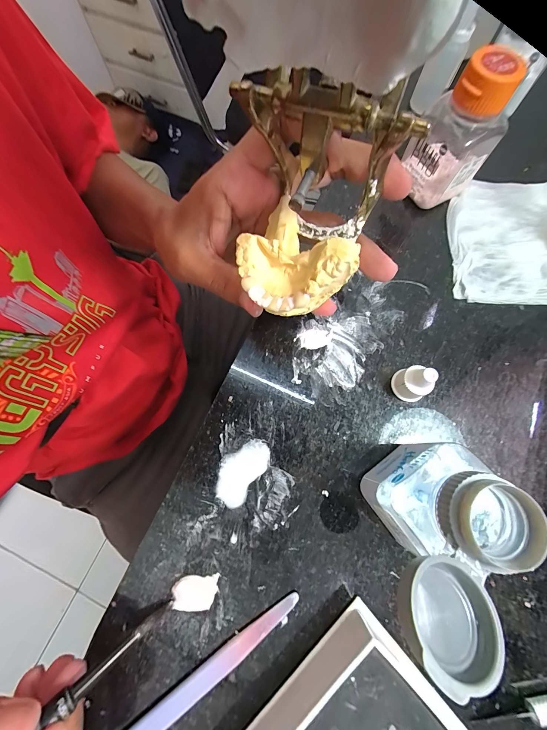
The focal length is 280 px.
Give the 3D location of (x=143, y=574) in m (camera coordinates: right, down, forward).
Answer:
(-0.066, 0.107, 0.141)

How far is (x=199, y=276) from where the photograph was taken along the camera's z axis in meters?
0.162

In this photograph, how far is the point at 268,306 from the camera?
0.448ft

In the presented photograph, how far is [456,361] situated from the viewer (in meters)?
0.174

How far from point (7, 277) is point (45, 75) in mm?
152

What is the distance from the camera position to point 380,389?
169 millimetres

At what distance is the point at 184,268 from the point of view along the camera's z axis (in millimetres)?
165

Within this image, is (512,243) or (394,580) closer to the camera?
(394,580)

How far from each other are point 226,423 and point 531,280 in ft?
0.746

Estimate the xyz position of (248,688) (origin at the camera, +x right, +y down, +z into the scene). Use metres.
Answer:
(-0.012, 0.150, 0.129)

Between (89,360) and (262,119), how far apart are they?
0.268 metres

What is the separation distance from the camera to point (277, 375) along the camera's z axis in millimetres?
171

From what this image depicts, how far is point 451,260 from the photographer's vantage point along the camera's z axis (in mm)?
195

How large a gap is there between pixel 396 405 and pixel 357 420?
0.026m

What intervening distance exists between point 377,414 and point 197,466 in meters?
0.108

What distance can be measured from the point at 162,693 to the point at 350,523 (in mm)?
115

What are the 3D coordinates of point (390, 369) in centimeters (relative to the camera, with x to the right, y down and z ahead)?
(7.3, 0.3, 17.2)

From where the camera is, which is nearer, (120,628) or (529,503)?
(529,503)

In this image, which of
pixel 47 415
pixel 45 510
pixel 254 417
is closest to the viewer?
pixel 254 417

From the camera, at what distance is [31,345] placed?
217 millimetres

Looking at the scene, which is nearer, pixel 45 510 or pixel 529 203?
pixel 529 203

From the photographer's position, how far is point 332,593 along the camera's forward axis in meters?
0.139

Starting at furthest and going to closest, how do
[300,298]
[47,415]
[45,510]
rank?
1. [45,510]
2. [47,415]
3. [300,298]
